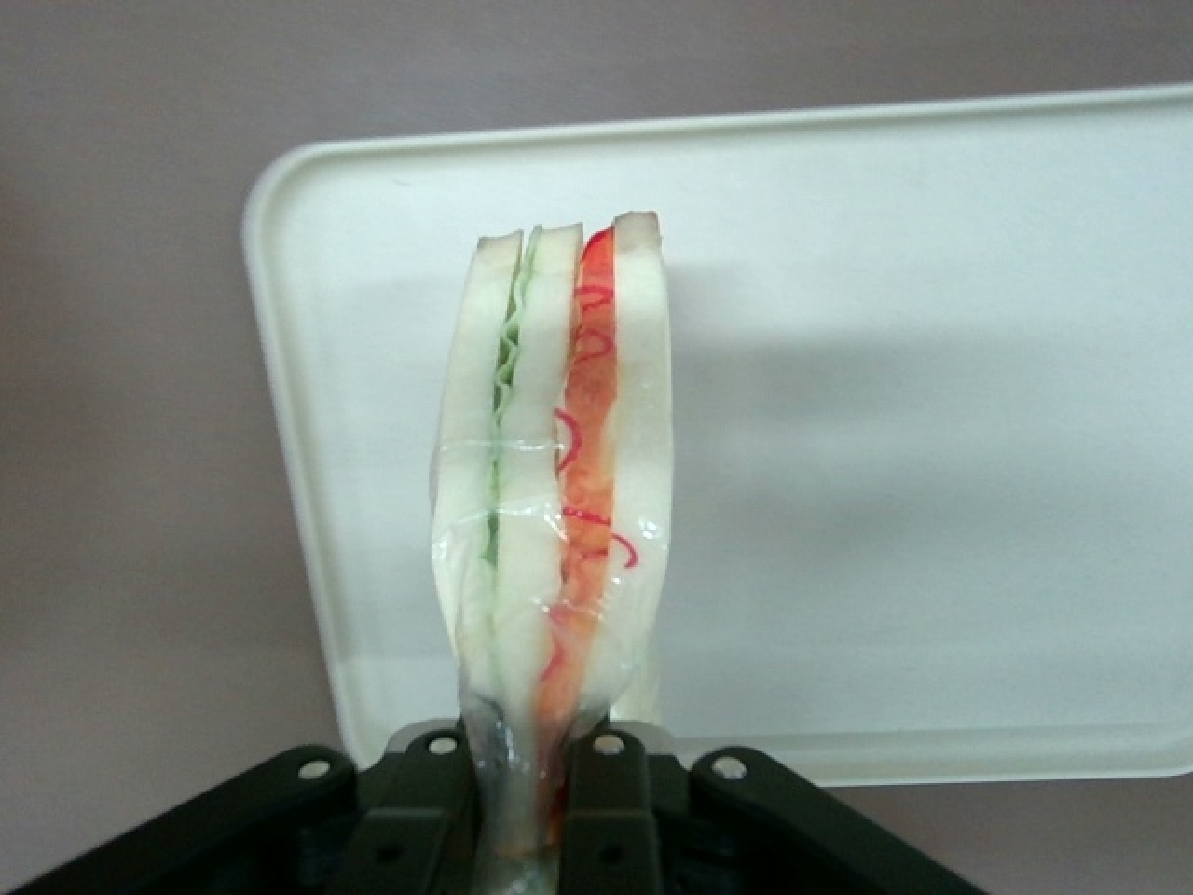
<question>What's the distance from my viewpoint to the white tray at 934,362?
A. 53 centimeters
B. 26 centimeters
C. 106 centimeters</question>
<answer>B</answer>
